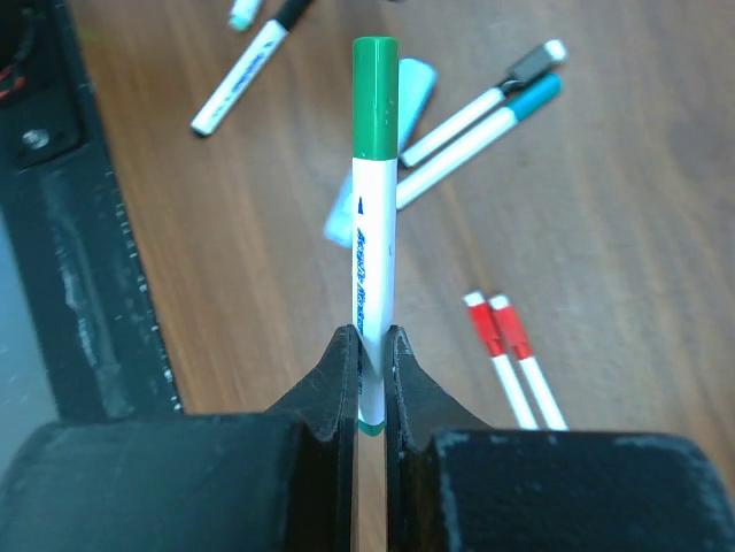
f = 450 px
Query: Compare the depth of point (242, 167) and point (480, 62). Which is farther?
Result: point (242, 167)
Query: How far is point (105, 312) away from point (480, 62) in centimeters?
Result: 32.1
Query: how far is point (242, 167) from point (470, 104) in real life
Report lengths in centimeters.
Result: 15.7
Query: Compute the depth of point (379, 447) in camera coordinates. Report lengths in centimeters.
Result: 30.3
Query: Which one's further back, point (292, 357) or point (470, 104)?
Result: point (292, 357)
Query: Please verify whether the lens is less than 14 cm from point (105, 312). Return a boolean.
Result: False
Query: What is the true 3D distance from point (379, 447) to point (292, 357) in centimeters?
Result: 8.5
Query: Range to point (253, 35) in centimeters?
Result: 30.2
